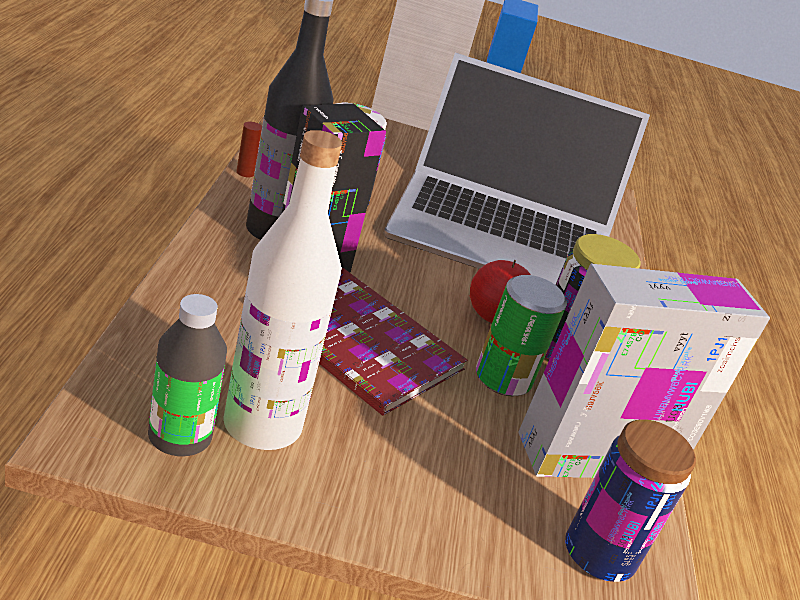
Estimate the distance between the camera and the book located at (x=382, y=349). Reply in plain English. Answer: Maybe 98.6 cm.
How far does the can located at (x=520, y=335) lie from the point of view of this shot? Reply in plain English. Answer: Depth: 94.5 cm.
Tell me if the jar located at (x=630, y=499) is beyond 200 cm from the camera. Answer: No.
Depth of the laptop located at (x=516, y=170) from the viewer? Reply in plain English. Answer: The depth is 136.0 cm.
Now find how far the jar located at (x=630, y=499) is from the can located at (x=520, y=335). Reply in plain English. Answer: Looks like 24.0 cm.
